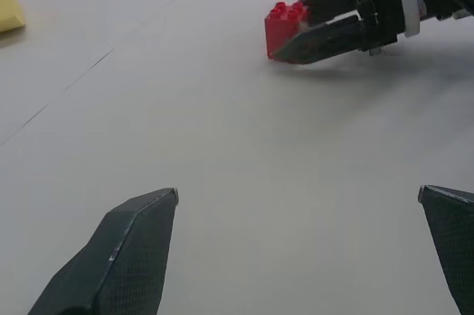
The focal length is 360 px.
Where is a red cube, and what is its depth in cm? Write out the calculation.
Pixel: (285, 27)
Edge pixels: (266, 41), (301, 2)
Apparent span = sqrt((301 - 266)**2 + (41 - 2)**2) = 52 px
True span ~ 3.8 cm
Distance from the camera = focal length * true span / apparent span = 360 * 3.8 / 52 = 26.3 cm
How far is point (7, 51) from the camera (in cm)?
34.8
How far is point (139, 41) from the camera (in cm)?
33.7
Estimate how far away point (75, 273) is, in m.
0.061
